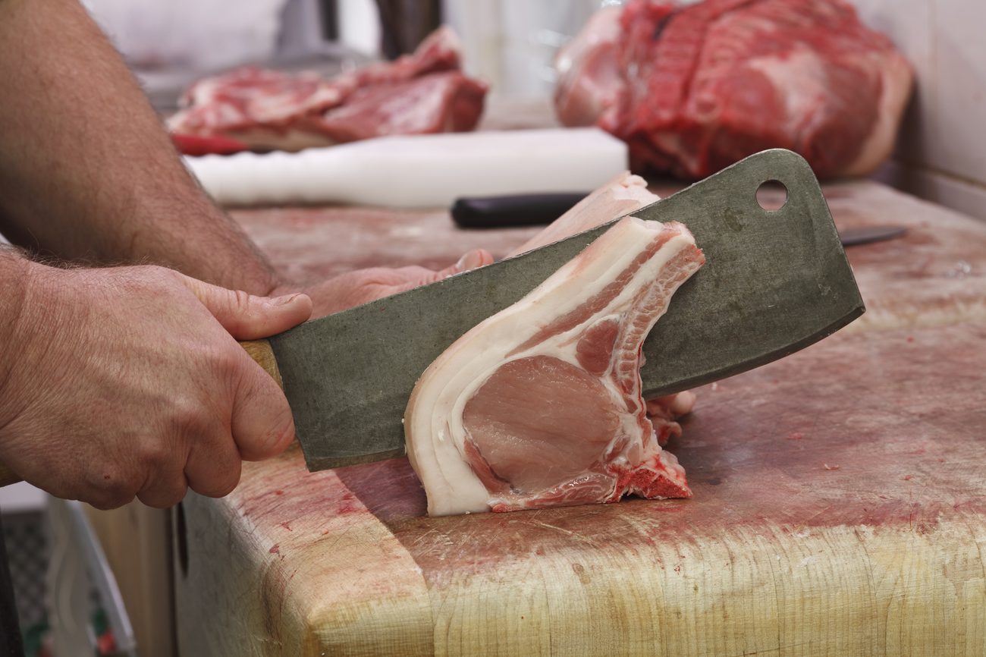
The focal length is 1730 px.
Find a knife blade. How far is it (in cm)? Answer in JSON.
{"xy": [683, 352], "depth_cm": 74.7}
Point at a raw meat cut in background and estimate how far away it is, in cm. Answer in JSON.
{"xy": [331, 104], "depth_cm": 142.9}
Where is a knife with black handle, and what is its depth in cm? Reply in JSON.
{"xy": [566, 199], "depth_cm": 116.3}
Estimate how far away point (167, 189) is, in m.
0.920
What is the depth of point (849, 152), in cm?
125.9
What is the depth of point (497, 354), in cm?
73.2
